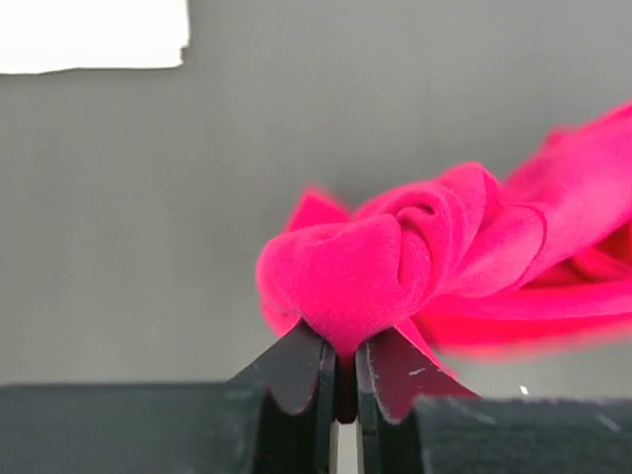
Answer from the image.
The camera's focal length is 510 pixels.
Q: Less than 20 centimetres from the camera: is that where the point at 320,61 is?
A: no
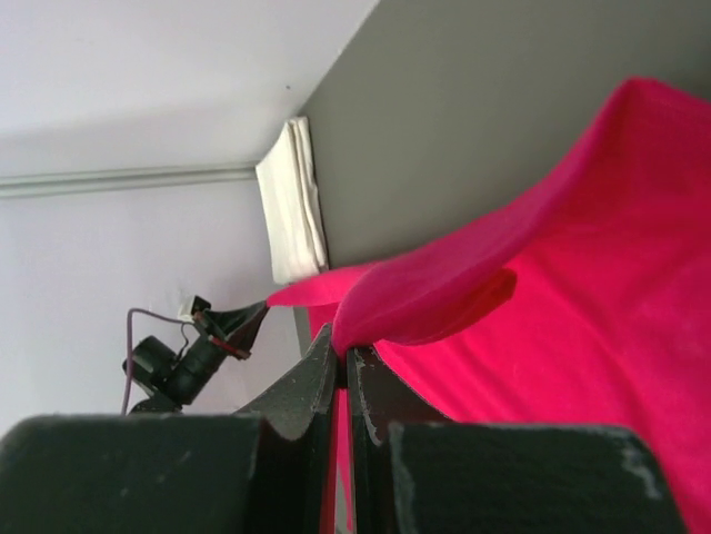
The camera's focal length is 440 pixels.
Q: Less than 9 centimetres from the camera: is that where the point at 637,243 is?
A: no
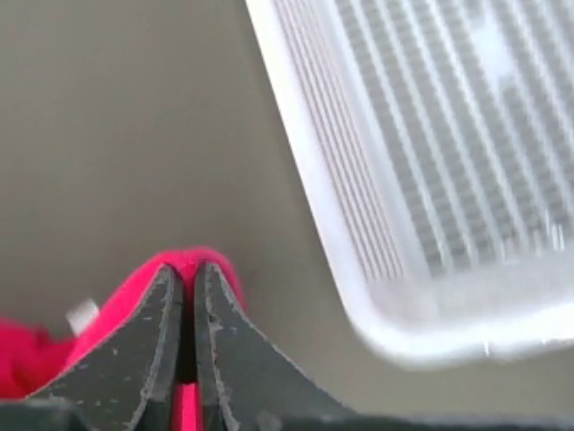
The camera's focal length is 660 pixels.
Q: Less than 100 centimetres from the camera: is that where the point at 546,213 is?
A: yes
